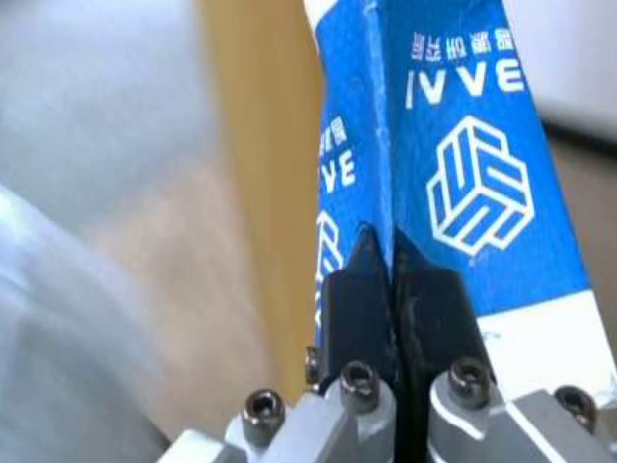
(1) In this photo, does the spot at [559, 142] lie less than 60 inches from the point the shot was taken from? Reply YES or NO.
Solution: YES.
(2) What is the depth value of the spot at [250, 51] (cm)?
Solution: 33.0
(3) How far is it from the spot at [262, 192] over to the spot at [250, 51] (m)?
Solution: 0.080
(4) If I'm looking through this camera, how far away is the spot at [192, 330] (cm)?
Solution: 66.9
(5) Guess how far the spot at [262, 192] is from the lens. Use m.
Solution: 0.371
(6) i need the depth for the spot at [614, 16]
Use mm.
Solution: 706
